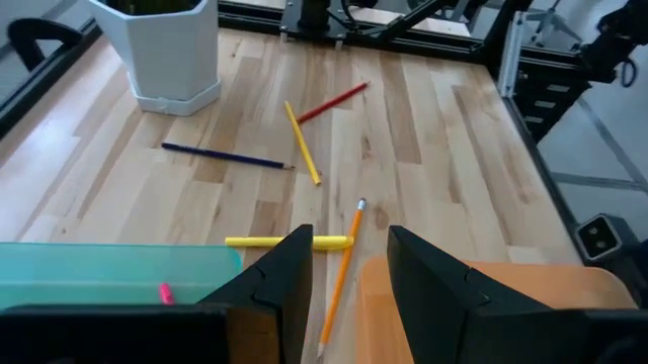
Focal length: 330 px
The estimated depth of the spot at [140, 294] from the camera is 0.306 m.
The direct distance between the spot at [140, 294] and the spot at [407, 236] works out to 0.304 m.
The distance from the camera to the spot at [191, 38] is 0.398 m.
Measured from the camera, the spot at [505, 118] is 0.570 m away.
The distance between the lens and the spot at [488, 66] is 0.674 m.
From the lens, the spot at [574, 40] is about 2.787 m away.
